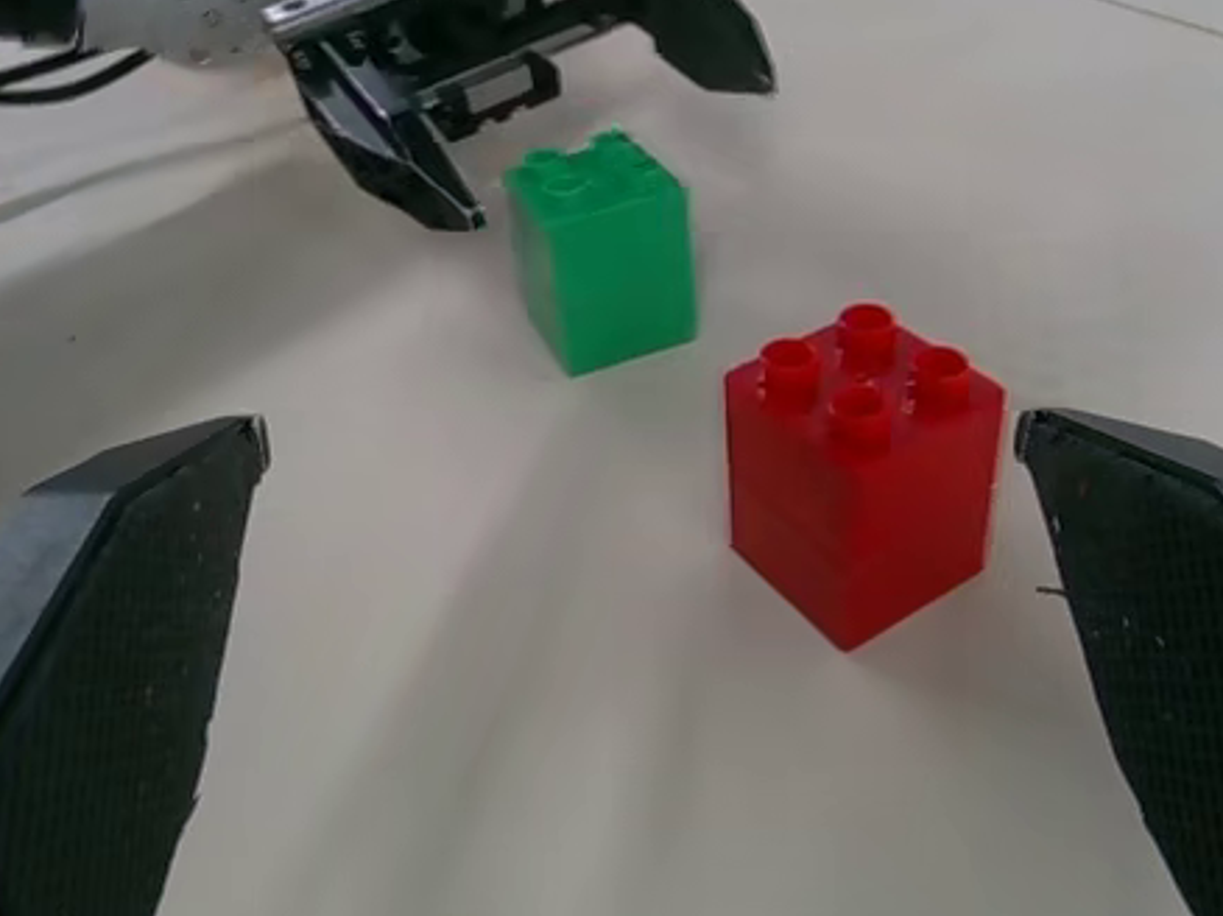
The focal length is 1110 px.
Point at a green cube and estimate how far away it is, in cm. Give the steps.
Location: (601, 233)
Endpoints: (581, 151), (633, 357)
Size in pixels = √((633 - 581)² + (357 - 151)²) = 212 px
True size ≈ 4.7 cm
Distance = focal length × true size / size in pixels = 1110 × 4.7 / 212 = 24.6 cm
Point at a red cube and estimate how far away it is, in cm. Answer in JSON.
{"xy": [864, 423], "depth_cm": 15.4}
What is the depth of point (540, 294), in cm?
24.9
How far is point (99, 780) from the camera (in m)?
0.067
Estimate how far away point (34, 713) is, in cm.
6.1
